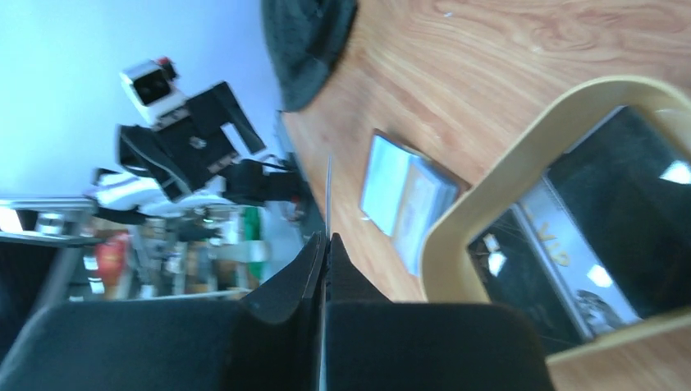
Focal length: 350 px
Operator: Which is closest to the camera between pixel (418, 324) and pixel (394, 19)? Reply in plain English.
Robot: Pixel (418, 324), I think.
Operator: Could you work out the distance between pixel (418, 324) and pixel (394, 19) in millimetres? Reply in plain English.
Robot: They're about 418 mm apart.
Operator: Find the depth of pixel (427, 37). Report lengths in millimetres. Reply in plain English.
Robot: About 333 mm from the camera.
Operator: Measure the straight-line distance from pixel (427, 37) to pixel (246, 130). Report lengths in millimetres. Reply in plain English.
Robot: 224 mm
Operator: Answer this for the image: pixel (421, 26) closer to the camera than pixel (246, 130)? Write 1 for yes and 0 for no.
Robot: 1
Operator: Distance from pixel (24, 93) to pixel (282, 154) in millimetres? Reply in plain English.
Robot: 586 mm or so.
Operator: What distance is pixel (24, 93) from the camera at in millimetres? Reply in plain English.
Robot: 774 mm, roughly.
